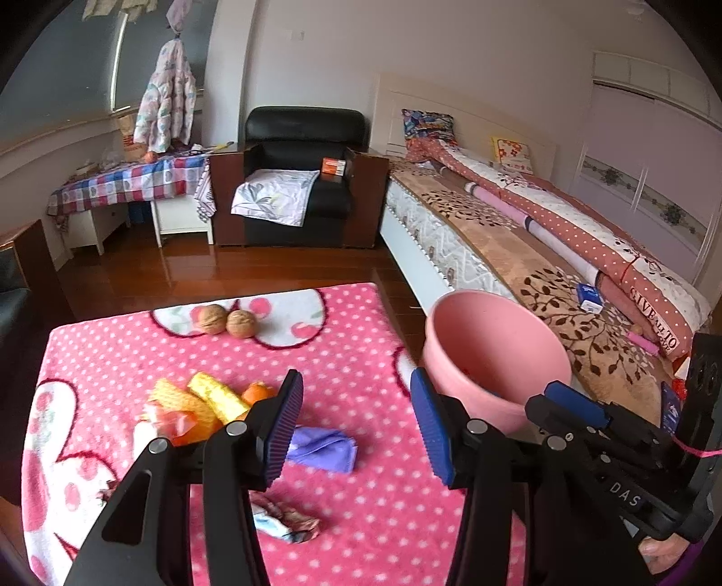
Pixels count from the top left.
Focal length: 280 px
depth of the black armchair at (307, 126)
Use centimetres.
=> Around 151.3cm.
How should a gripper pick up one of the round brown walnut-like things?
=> Close the jaws gently around its middle so that it doesn't roll away or crack.
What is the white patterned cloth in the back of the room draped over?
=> It is draped over the seat of the black armchair.
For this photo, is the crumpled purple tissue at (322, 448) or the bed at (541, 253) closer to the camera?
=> The crumpled purple tissue.
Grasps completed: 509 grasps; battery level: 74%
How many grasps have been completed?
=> 509 grasps
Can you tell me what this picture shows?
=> It shows a bedroom with a bed, a black armchair and a pink spotted cloth holding small items, with a black and blue gripper in the foreground.
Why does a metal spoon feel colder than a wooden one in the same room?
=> Metal conducts heat away from your hand faster than wood does.
